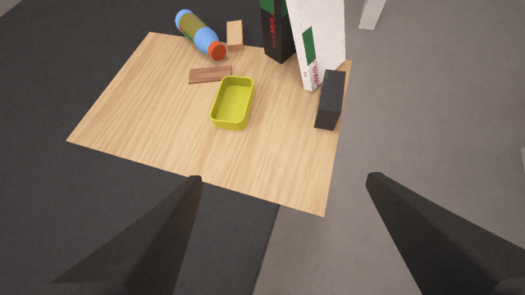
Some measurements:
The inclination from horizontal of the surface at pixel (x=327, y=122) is 90°.
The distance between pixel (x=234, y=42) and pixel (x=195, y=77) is 9.7 cm.
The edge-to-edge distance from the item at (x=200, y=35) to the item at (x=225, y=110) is 5.5 cm.
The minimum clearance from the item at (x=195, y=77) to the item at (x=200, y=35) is 1.0 cm.
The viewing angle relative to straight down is 26°.
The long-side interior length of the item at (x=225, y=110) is 8.3 cm.
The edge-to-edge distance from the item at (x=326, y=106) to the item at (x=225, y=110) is 10.1 cm.
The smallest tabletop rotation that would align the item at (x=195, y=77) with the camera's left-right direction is 3°.
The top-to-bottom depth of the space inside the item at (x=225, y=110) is 2.0 cm.
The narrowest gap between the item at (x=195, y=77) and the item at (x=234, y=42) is 3.8 cm.
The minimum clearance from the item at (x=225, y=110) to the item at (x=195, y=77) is 1.1 cm.
